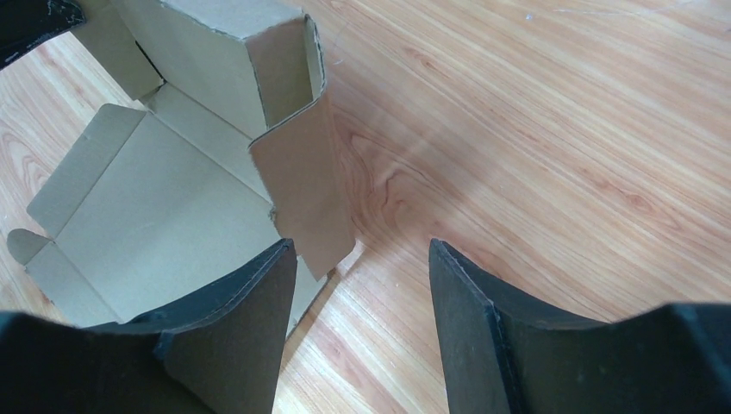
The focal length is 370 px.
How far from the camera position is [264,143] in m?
0.14

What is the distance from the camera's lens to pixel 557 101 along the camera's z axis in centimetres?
21.3

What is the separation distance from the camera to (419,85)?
0.24m

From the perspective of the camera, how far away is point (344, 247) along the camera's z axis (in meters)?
0.21

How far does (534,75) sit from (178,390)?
0.767 feet

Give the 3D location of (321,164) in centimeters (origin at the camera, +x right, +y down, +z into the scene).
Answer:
(-1.7, -1.7, 16.0)

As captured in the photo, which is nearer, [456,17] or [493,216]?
[493,216]

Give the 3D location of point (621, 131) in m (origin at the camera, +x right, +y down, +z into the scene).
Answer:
(0.142, -0.040, 0.200)

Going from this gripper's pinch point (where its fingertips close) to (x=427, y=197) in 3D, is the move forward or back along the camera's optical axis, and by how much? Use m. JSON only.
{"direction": "forward", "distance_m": 0.076}

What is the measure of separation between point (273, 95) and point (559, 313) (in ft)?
0.46

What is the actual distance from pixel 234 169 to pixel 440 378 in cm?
19.5

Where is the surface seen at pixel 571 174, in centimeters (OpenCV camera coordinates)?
(11.6, -1.7, 20.4)

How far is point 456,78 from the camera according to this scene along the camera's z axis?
23.3 cm

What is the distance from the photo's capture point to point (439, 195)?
22.4 cm

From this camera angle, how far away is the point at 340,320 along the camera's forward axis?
0.23m

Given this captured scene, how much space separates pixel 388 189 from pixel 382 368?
107 mm

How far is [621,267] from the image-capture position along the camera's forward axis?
19.0 cm

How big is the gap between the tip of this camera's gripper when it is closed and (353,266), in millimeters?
85

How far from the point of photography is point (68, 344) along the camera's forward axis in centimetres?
4.0

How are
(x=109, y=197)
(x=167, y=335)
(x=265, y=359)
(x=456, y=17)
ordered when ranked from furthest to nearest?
(x=109, y=197), (x=456, y=17), (x=265, y=359), (x=167, y=335)

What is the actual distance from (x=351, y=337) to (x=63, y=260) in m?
0.25

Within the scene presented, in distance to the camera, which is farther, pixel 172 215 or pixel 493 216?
pixel 172 215

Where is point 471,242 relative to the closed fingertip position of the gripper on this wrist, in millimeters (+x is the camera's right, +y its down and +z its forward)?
(70, 4, 64)

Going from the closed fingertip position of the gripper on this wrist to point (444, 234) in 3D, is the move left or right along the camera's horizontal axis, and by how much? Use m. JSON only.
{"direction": "right", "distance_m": 0.055}

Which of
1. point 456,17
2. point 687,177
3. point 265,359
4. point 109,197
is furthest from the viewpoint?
point 109,197

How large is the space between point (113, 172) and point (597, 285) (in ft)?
1.16

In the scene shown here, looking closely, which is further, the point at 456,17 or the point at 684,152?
the point at 456,17
